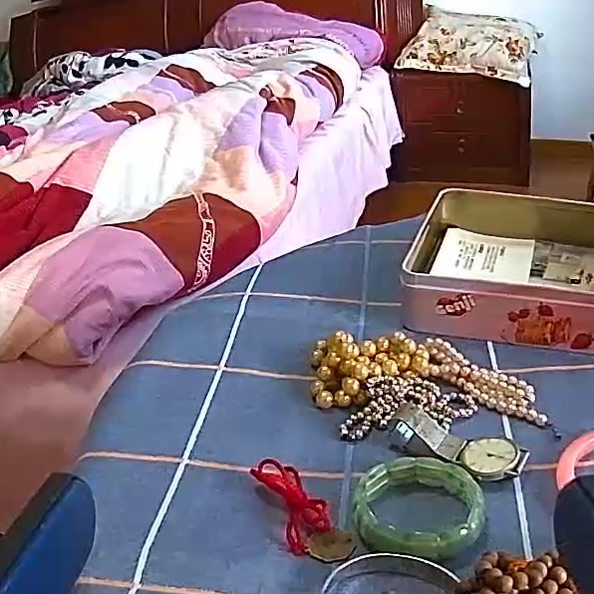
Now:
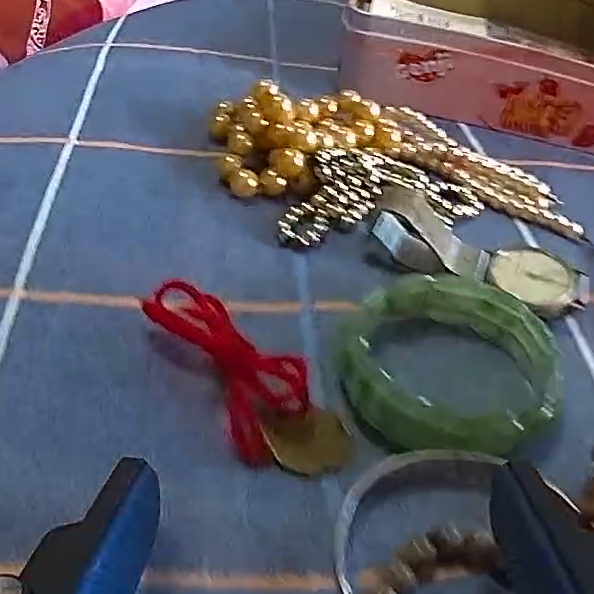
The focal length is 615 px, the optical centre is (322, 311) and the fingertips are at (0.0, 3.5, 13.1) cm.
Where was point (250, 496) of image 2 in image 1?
[293, 571]
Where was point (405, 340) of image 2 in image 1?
[402, 494]
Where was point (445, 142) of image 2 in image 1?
[461, 363]
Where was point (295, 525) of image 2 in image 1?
[310, 584]
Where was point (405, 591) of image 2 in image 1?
out of view
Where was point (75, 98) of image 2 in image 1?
[224, 337]
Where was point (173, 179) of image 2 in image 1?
[283, 395]
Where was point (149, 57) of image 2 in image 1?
[276, 305]
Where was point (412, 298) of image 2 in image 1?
[403, 471]
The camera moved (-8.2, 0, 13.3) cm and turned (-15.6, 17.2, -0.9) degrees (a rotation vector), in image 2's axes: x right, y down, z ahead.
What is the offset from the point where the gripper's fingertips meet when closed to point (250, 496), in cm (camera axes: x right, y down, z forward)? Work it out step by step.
Same point in image 1: (293, 571)
Lens distortion: noticeable, but triangulation still works here
Without the rotation = (293, 571) rotated by (15.6, -17.2, 0.9) degrees = (105, 396)
Shift in x = 105 − 250 = -145 px
Pixels from centre = 105 − 322 = -217 px
Depth = (focal length × move right − pixels from centre × move ahead) ÷ shift = (615 × (-8.2) − (-217) × 13.3) ÷ (-145) = (-5043 − (-2886.1)) ÷ (-145) = -2156.9 ÷ (-145) = 14.9 cm
Right of the camera ≈ -1.8 cm
Down from the camera ≈ 4.6 cm
From the fingertips = (right, down, depth) − fingertips = (-1.8, 4.6, 14.9) − (0.0, 3.5, 13.1) = (-1.8, 1.1, 1.8) cm
Would the fingertips close on that exact spot? maybe
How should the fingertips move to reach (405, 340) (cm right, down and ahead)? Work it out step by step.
Same point in image 1: (402, 494)
Lens distortion: small
Without the rotation = (402, 494) rotated by (15.6, -17.2, 0.9) degrees = (214, 321)
Shift in x = 214 − 405 = -191 px
Pixels from centre = 214 − 322 = -108 px
Depth = (focal length × move right − pixels from centre × move ahead) ÷ shift = (615 × (-8.2) − (-108) × 13.3) ÷ (-191) = (-5043 − (-1436.4)) ÷ (-191) = -3606.6 ÷ (-191) = 18.9 cm
Right of the camera = (x − centre x) × depth ÷ focal length = (405 − 322) × 18.9 ÷ 615 = 2.6 cm
Down from the camera = (y − centre y) × depth ÷ focal length = (340 − 311) × 18.9 ÷ 615 = 0.9 cm
From the fingertips = (right, down, depth) − fingertips = (2.6, 0.9, 18.9) − (0.0, 3.5, 13.1) = (2.6, -2.6, 5.8) cm
Would the fingertips close on that exact spot? no
